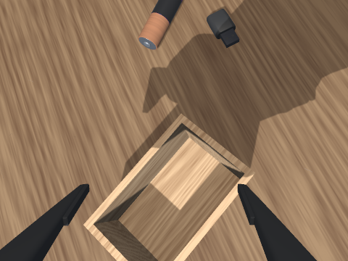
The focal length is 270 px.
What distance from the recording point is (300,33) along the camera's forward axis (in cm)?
22.1

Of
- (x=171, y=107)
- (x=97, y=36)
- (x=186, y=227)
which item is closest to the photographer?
(x=186, y=227)

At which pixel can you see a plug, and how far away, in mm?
[223,28], 224 mm

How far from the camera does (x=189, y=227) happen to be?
0.640 feet

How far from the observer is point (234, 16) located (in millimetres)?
236

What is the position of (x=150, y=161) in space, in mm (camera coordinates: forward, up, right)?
(175, -20, -15)

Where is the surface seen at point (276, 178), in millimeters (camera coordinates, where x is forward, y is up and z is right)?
(196, -35, 75)

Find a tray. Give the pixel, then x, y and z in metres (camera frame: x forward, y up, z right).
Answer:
(169, 197), at (0.203, -0.050, -0.003)

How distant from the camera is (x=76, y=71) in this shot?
0.815ft

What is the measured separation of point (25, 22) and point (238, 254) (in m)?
0.28

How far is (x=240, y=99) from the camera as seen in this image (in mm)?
216

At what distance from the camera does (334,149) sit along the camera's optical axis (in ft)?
0.64

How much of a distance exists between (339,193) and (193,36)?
17.0 cm

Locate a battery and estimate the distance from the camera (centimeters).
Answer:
(158, 23), 22.7 centimeters

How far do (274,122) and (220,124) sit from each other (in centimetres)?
4.2

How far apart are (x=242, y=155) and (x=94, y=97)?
0.439ft

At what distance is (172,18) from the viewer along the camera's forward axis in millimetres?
236

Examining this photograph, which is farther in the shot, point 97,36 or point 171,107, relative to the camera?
point 97,36

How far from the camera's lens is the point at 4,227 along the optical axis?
0.729 ft

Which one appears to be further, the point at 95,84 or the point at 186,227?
the point at 95,84
